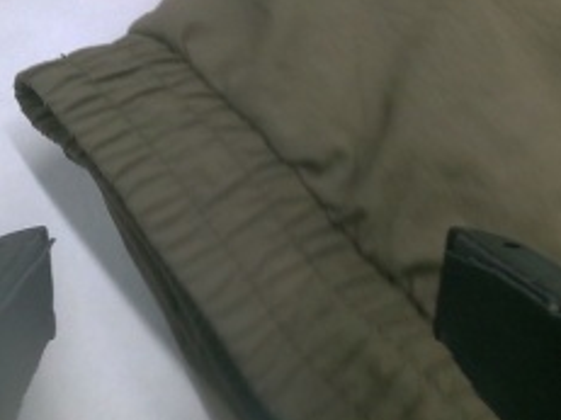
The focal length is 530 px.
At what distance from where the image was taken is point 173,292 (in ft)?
0.452

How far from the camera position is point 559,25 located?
213 mm

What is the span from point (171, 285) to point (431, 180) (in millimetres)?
76

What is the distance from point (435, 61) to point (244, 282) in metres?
0.099

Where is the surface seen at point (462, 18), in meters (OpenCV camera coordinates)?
(0.062, -0.066, 0.196)

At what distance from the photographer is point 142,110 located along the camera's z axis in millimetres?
154

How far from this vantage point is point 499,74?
0.184 m

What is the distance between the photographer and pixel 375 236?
14.6 cm

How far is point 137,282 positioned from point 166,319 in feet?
0.050

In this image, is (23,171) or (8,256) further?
(23,171)

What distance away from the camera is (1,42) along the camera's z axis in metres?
0.205

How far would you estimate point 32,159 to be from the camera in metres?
0.176

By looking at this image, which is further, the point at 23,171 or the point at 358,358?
the point at 23,171

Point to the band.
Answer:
[256,285]

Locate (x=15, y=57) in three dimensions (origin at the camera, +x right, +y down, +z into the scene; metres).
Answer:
(-0.108, -0.063, 0.202)

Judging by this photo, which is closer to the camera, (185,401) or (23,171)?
(185,401)

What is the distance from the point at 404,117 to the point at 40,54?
0.475 feet

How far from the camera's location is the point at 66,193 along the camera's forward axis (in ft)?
0.562
